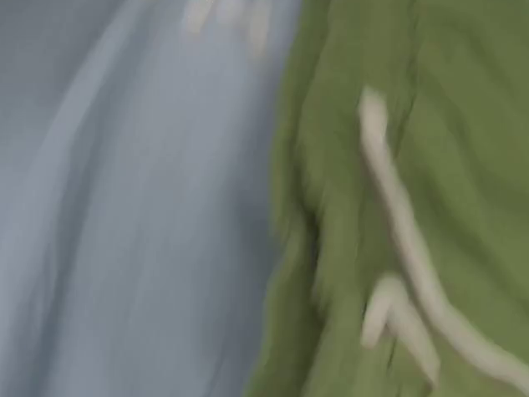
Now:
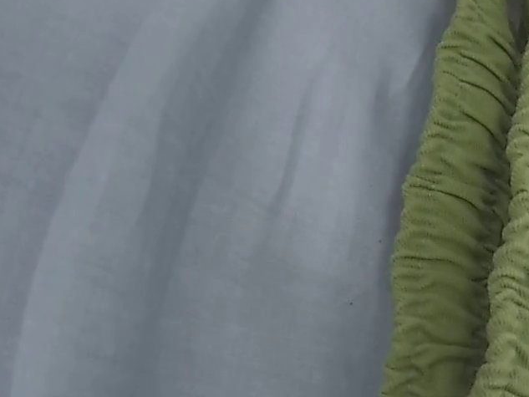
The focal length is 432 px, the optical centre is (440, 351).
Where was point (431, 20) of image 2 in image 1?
[226, 318]
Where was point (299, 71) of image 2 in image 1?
out of view
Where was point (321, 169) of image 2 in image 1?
out of view
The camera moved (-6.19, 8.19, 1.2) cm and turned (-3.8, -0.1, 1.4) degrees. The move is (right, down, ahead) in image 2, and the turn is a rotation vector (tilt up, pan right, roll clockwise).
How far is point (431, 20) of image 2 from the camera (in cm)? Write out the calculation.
Same point in image 1: (226, 318)
Lens distortion: too large to triangulate
Depth by eye ≈ 10.9 cm
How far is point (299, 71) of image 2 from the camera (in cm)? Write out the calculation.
Same point in image 1: out of view, so can't triangulate
Depth by eye ≈ 8.2 cm
